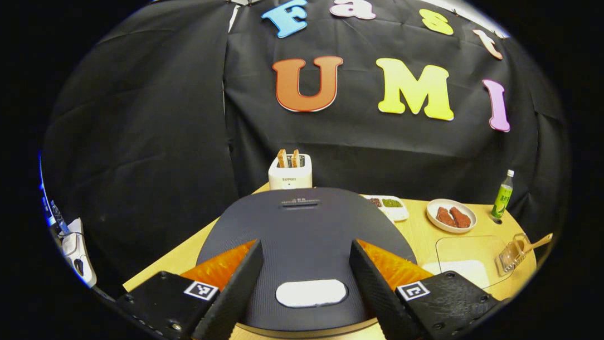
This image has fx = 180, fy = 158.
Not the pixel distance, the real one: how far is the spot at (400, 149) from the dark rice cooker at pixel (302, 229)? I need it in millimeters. Around 608 mm.
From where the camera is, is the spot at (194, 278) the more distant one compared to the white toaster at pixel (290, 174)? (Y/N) N.
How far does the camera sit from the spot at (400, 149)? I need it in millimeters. Around 621 mm.
